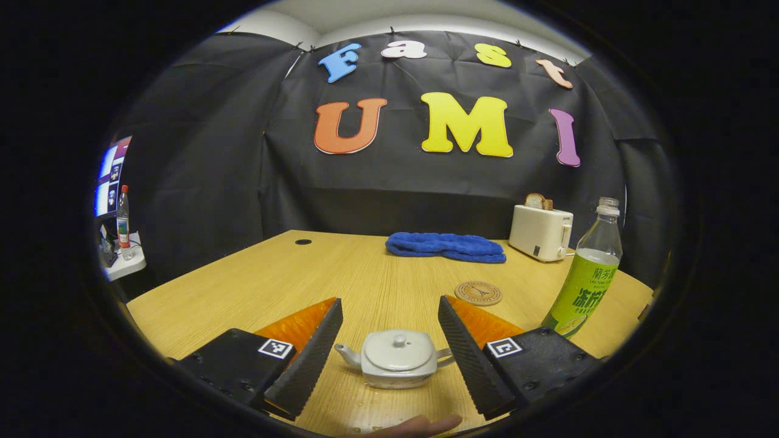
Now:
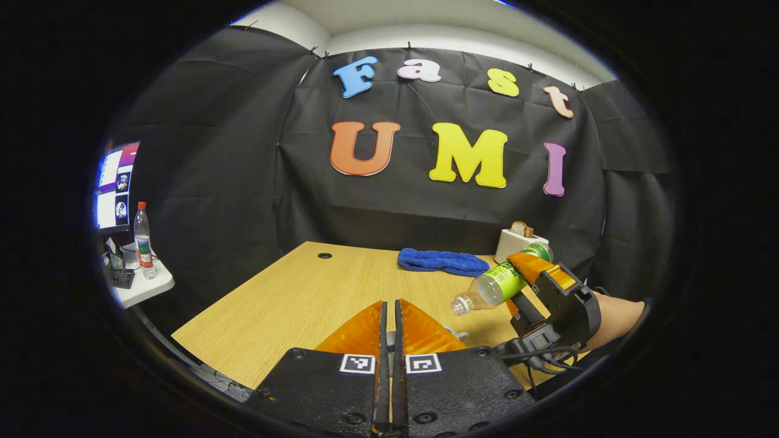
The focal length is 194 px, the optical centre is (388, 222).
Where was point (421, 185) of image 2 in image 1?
[413, 159]
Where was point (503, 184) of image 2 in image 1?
[509, 152]
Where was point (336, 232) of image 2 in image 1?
[325, 219]
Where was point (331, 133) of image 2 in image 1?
[315, 116]
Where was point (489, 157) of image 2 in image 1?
[489, 124]
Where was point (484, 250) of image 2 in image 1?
[495, 235]
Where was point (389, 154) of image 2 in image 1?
[375, 128]
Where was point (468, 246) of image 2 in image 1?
[476, 229]
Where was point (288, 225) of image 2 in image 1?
[274, 214]
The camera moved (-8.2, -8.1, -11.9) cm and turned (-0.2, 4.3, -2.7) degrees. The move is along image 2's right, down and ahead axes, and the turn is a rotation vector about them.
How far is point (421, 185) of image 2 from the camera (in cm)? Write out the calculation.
In image 1: (413, 159)
Lens distortion: too large to triangulate
Depth by eye ≈ 76.4 cm
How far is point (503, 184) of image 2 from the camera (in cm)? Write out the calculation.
In image 1: (509, 152)
Lens distortion: too large to triangulate
Depth by eye ≈ 70.9 cm
